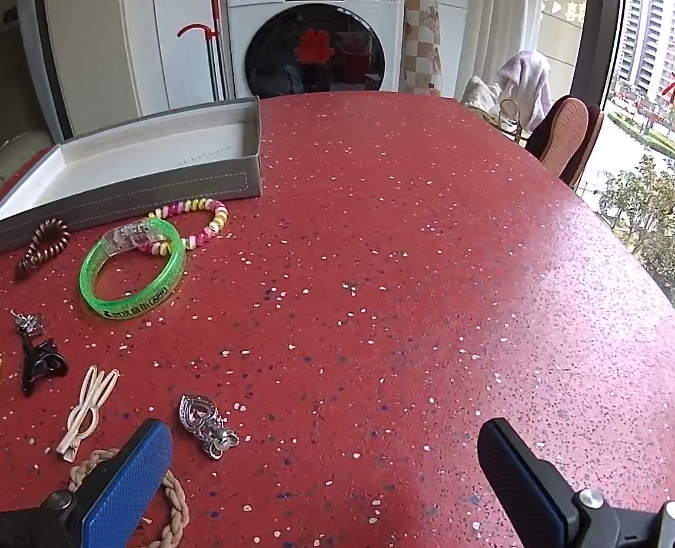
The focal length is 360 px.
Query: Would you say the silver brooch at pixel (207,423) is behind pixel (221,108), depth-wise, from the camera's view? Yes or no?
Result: no
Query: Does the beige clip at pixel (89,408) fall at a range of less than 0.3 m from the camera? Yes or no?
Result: yes
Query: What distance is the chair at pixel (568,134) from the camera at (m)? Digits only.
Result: 0.662
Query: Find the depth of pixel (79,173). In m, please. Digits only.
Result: 0.357
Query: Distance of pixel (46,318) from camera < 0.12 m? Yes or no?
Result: no
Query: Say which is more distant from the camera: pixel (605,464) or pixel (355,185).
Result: pixel (355,185)
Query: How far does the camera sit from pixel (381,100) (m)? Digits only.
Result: 0.519
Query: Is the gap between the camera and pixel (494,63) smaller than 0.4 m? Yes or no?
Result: no
